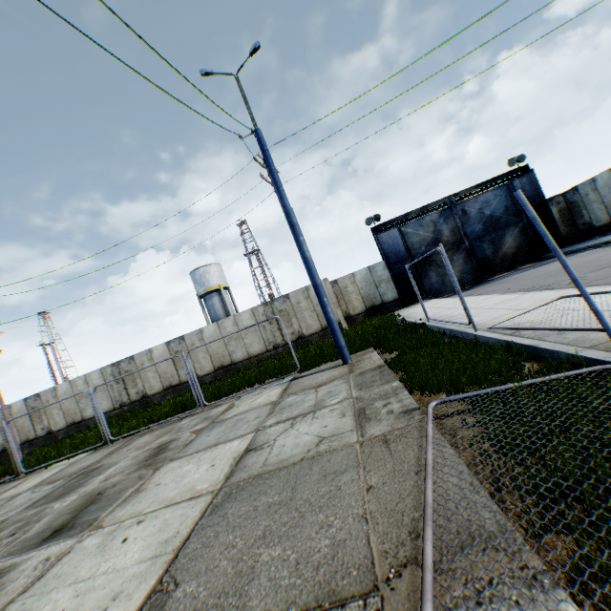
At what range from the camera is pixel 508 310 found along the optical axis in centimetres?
797

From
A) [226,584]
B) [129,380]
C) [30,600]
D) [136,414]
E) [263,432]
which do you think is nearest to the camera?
[226,584]

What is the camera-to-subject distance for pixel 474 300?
12047 mm

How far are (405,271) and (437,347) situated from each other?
15.1 m

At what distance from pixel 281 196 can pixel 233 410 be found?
21.5ft

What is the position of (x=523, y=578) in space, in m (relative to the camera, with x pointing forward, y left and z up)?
(1.60, -1.14, -1.43)

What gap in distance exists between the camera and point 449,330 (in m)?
8.64

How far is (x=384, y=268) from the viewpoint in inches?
845

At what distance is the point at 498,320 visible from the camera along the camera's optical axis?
735 centimetres

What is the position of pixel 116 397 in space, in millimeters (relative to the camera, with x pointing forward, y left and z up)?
(20141, 12431, -6074)

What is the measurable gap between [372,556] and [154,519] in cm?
317

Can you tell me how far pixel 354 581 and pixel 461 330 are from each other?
273 inches

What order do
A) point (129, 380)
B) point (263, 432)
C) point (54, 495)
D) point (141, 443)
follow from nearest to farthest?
1. point (263, 432)
2. point (54, 495)
3. point (141, 443)
4. point (129, 380)

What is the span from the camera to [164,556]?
3.04m

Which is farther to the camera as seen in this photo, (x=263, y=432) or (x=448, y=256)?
(x=448, y=256)

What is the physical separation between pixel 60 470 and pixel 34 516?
4.94 meters

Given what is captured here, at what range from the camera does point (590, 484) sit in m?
2.03

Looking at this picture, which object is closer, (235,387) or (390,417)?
(390,417)

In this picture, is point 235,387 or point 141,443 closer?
point 141,443

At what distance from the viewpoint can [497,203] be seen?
67.8 feet

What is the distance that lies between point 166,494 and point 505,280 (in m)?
18.0

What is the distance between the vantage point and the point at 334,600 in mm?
1895

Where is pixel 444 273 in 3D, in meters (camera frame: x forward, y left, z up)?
(21.02, -9.56, 2.20)
